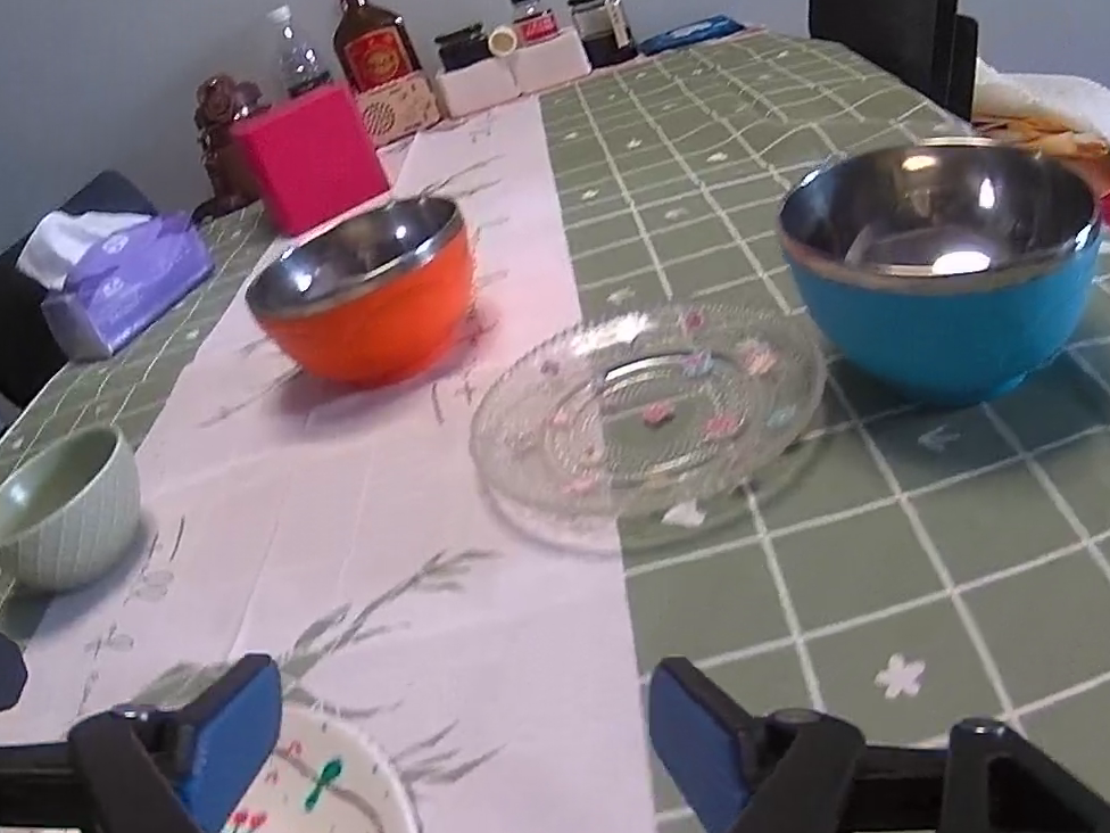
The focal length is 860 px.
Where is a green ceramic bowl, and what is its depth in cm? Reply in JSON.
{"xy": [60, 522], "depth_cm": 37.1}
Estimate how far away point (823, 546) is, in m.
0.26
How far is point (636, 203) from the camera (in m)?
0.56
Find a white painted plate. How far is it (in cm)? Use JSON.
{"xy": [328, 824], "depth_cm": 22.8}
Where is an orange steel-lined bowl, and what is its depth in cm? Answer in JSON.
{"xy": [367, 306], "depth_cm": 41.3}
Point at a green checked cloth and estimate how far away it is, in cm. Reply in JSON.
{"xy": [992, 568], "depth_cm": 22.2}
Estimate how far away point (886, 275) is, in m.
0.24
